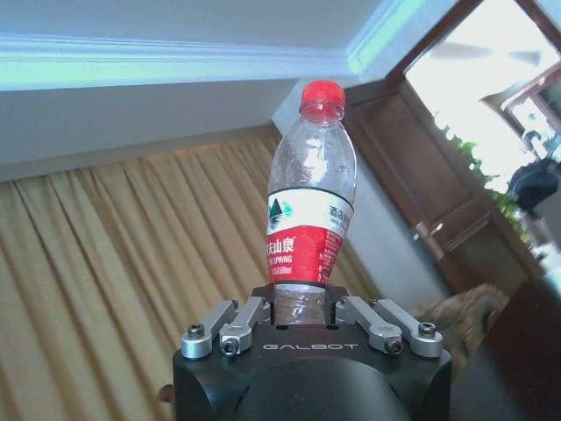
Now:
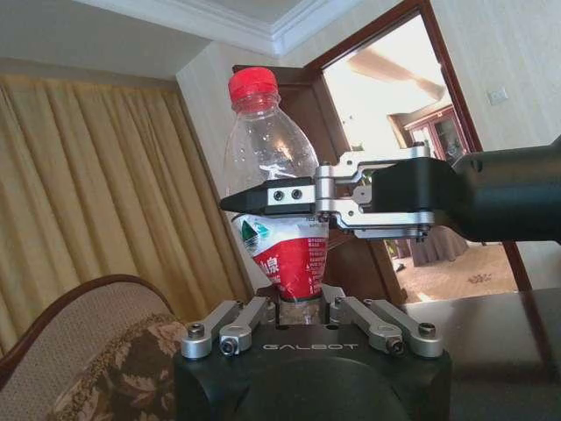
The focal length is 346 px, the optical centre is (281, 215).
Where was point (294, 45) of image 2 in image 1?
[370, 59]
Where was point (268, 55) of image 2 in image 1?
[347, 77]
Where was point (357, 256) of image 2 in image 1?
[490, 247]
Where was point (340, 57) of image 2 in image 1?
[421, 55]
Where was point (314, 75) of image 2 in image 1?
[398, 81]
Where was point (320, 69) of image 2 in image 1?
[402, 74]
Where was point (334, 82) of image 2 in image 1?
[420, 82]
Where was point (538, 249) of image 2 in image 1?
out of view
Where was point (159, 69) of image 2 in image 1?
[258, 118]
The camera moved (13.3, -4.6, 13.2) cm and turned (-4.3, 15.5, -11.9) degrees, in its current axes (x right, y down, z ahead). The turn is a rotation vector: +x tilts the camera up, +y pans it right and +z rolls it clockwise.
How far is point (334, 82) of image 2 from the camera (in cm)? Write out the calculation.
Match in image 1: (420, 82)
Lens distortion: small
With the camera's turn undone = (420, 82) rotated by (4.3, -15.5, 11.9) degrees = (348, 84)
Disparity in x = 348 − 334 = 14 px
Pixels from centre = 348 − 281 = 67 px
Depth = (focal length × move right − pixels from centre × move ahead) / disparity = (346 × 13.3 − 67 × 13.2) / 14 = (4601.8 − 884.4) / 14 = 3717.4 / 14 = 265.5 cm
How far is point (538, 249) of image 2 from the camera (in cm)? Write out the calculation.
Match in image 1: out of view, so can't triangulate
Depth by eye ≈ 201.4 cm
